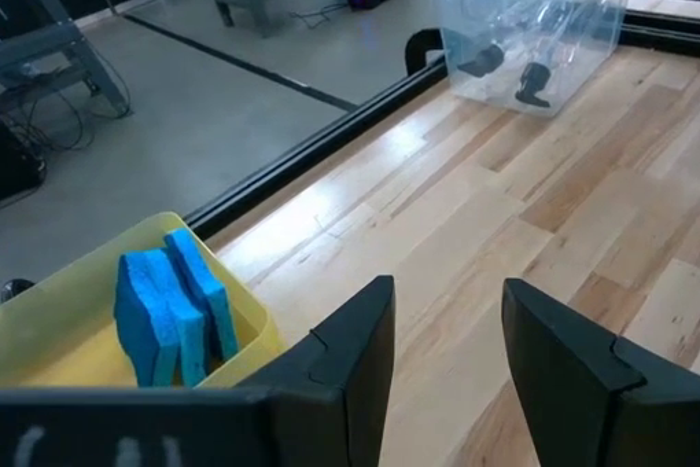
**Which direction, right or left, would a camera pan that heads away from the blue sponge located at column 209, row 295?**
right

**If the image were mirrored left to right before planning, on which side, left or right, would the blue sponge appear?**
right

